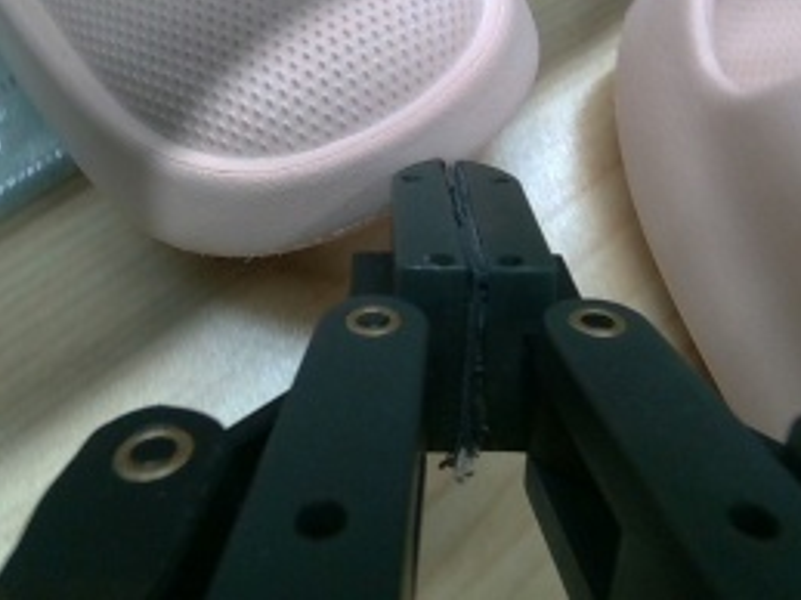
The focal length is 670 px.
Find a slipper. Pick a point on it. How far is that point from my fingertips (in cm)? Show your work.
Where the fingertips would meet: at (434, 200), depth ≈ 10.8 cm
Slipper: at (258, 17), depth ≈ 10.9 cm
Ahead = object depth − fingertip depth = 10.9 − 10.8 = 0.1 cm
Right of the fingertips ≈ -2.9 cm
Down from the fingertips ≈ -3.0 cm
Distance = √(ahead² + right² + down²) = √(0.1² + (-2.9)² + (-3.0)²) = 4.2 cm
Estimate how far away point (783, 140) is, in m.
0.099
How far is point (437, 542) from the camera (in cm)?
11.7
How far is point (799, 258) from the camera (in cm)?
9.9
